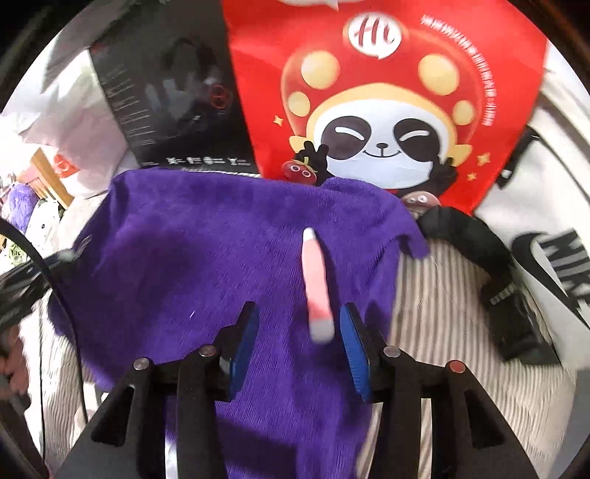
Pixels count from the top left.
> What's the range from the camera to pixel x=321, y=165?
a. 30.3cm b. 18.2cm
b. 18.2cm
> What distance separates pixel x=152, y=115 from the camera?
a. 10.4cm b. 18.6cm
b. 18.6cm
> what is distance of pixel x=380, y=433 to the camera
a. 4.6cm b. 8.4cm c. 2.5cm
a. 4.6cm
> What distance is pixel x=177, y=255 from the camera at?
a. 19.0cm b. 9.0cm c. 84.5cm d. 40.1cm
a. 19.0cm
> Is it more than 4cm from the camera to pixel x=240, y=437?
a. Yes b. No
a. Yes
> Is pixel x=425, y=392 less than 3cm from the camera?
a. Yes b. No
b. No
